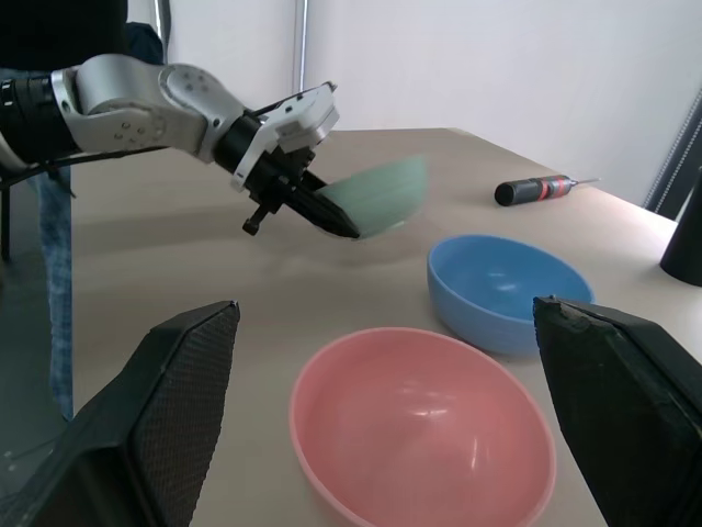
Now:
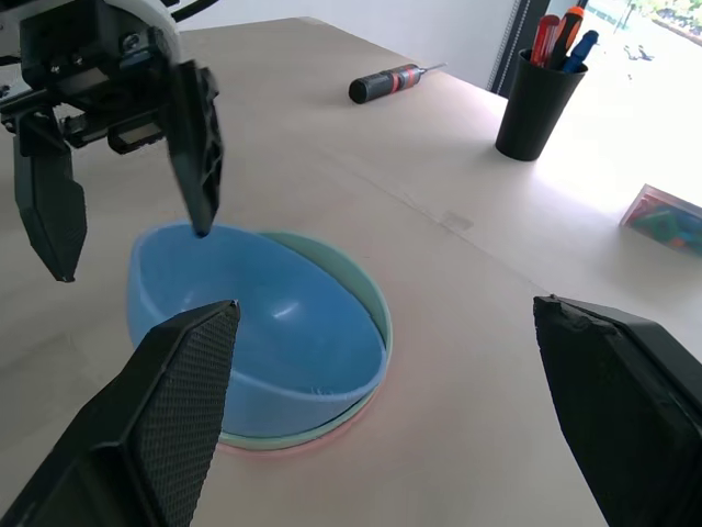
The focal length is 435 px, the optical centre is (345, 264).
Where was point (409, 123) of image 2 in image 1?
[558, 231]
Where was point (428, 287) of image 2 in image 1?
hidden
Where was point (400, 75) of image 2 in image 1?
[550, 184]
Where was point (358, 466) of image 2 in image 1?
out of view
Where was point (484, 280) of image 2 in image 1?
hidden
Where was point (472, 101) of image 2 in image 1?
[628, 217]
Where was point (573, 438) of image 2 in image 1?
on the gripper
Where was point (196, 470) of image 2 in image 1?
on the gripper
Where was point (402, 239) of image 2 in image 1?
hidden
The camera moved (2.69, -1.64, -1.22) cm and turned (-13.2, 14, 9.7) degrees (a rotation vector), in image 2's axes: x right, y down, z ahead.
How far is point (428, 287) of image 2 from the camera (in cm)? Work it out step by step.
Same point in image 1: hidden, so can't triangulate
Depth ≈ 36.7 cm
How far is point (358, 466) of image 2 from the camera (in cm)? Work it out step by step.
Same point in image 1: out of view, so can't triangulate
Depth ≈ 24.8 cm
